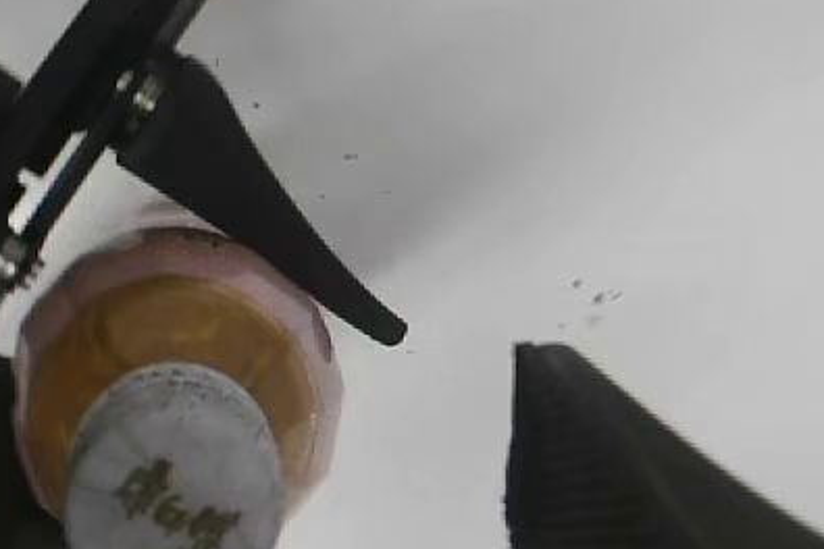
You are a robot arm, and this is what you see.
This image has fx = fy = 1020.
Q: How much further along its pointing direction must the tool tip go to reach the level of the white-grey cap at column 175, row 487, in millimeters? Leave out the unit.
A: 8
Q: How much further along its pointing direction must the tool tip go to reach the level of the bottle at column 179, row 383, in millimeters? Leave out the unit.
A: 19
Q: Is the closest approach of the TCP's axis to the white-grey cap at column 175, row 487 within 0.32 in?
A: Nope
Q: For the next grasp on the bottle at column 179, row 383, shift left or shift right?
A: left
